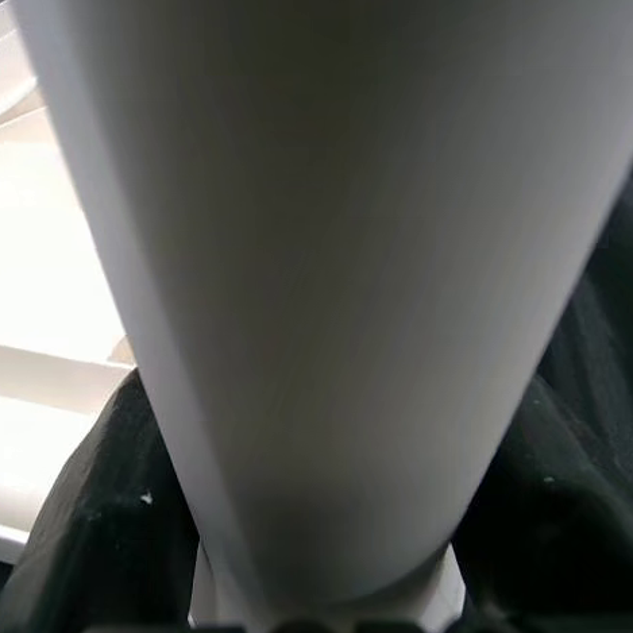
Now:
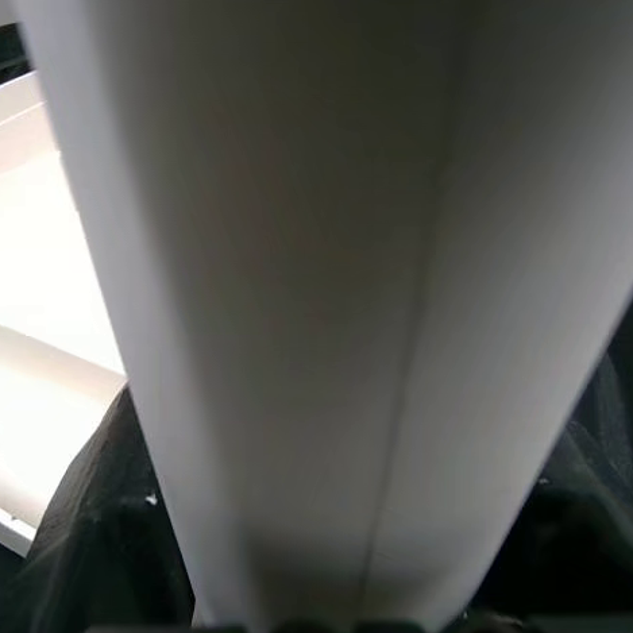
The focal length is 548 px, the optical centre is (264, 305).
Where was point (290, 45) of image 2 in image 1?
out of view
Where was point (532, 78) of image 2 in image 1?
out of view
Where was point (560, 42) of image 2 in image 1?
out of view
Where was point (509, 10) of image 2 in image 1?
out of view
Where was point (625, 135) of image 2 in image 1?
out of view
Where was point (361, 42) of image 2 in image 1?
out of view
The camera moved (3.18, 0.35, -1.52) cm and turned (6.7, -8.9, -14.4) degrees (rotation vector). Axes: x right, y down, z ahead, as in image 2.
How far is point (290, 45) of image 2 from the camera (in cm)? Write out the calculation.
Same point in image 1: out of view, so can't triangulate
Depth ≈ 3.8 cm
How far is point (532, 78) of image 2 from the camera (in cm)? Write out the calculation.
Same point in image 1: out of view, so can't triangulate
Depth ≈ 3.9 cm
